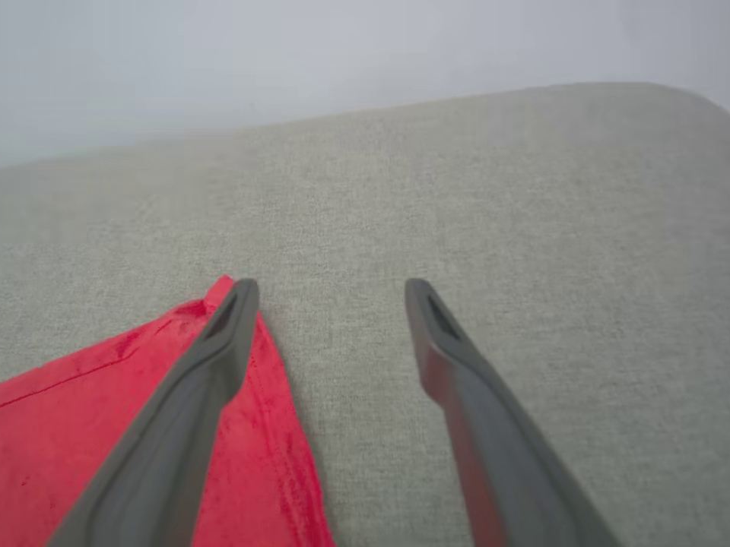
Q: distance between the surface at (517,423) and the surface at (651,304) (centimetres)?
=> About 17.5 cm.
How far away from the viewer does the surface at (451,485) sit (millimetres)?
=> The depth is 156 mm.
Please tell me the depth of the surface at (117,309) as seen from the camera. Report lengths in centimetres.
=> The surface at (117,309) sits about 21.4 cm away.
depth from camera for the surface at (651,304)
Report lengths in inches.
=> About 7.8 in from the camera.
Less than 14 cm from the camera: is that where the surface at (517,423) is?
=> yep
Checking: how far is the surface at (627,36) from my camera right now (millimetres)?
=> Maybe 441 mm.
